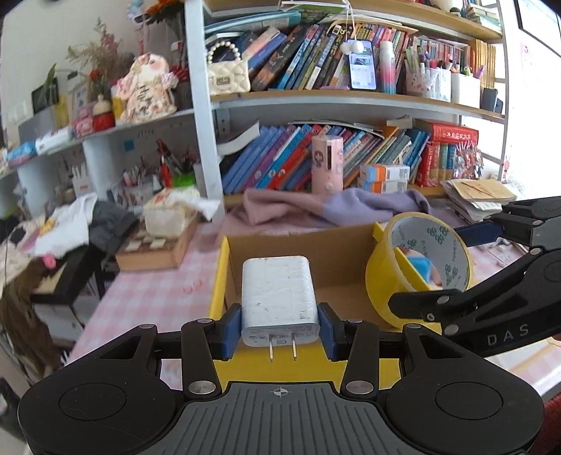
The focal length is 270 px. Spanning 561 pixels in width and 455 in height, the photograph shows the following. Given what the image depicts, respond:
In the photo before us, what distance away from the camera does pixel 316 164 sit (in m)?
0.677

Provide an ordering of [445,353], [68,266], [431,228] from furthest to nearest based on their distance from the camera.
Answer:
1. [68,266]
2. [431,228]
3. [445,353]

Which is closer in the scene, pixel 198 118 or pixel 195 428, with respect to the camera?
pixel 195 428

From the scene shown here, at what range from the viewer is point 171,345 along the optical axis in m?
0.085

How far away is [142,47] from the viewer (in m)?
0.634

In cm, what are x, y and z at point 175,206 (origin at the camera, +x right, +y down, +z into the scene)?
(-21.2, -4.4, 51.4)

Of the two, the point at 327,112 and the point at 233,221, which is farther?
the point at 327,112

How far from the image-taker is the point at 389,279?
0.163 metres

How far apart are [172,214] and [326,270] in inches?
12.75

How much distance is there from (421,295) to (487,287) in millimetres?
44

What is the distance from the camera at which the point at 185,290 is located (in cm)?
45.8

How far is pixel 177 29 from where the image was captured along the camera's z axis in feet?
1.995

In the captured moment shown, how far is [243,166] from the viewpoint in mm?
739

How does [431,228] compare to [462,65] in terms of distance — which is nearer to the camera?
[431,228]

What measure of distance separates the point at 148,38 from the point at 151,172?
1.552 ft

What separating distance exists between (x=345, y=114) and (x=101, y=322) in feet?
2.930

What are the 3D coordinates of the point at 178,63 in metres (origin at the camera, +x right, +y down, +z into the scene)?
(-0.282, -0.460, 0.607)

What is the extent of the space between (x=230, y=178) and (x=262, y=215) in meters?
0.210

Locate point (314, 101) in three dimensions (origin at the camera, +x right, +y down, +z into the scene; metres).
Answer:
(0.094, -0.356, 0.696)

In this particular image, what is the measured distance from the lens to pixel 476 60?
1.837 ft

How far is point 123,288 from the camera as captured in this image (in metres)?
0.467

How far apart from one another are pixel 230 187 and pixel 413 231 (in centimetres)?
61.8

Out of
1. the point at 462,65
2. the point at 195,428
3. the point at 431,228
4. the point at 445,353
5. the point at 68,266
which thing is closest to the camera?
the point at 195,428
